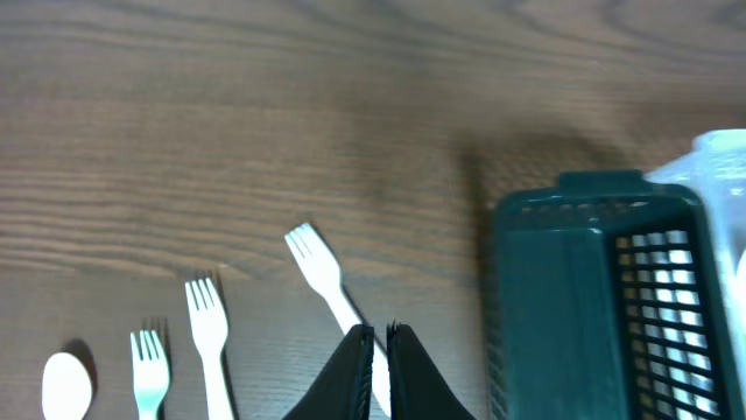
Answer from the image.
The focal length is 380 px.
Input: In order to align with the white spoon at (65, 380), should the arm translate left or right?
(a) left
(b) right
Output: (a)
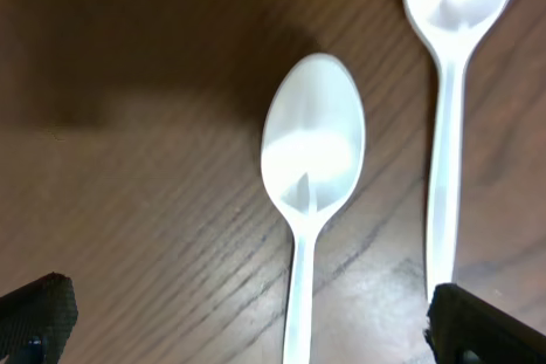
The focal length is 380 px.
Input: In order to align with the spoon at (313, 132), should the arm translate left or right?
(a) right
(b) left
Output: (a)
